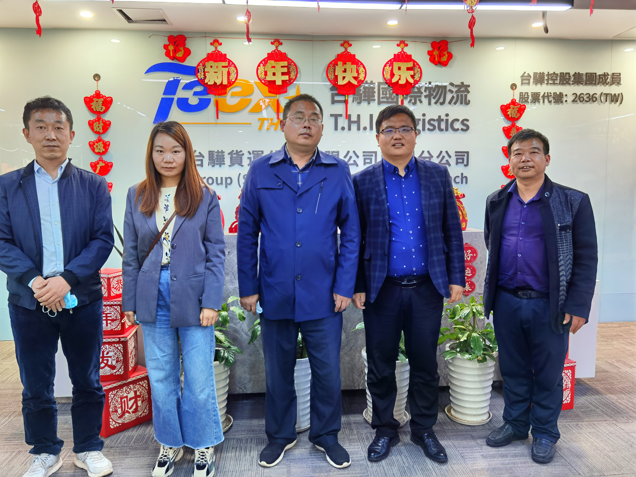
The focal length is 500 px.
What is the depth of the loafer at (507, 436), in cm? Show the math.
Edges: (490, 446), (528, 433)
True span across the view ≈ 21.5 cm
Apparent span = sqrt((528 - 490)^2 + (446 - 433)^2) = 40 px
Depth = focal length * true span / apparent span = 500 * 21.5 / 40 = 268.8 cm
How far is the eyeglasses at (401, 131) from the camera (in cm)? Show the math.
Edges: (378, 133), (413, 128)
True span across the view ≈ 16.5 cm
Apparent span = sqrt((413 - 378)^2 + (133 - 128)^2) = 35 px
Depth = focal length * true span / apparent span = 500 * 16.5 / 35 = 235.7 cm
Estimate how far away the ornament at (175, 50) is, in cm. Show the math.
Edges: (182, 34), (182, 62)
True span across the view ≈ 25.2 cm
Apparent span = 62 - 34 = 28 px
Depth = focal length * true span / apparent span = 500 * 25.2 / 28 = 450.0 cm
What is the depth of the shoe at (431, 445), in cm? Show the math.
Edges: (411, 434), (447, 461)
True span across the view ≈ 23.4 cm
Apparent span = sqrt((447 - 411)^2 + (461 - 434)^2) = 45 px
Depth = focal length * true span / apparent span = 500 * 23.4 / 45 = 260.0 cm
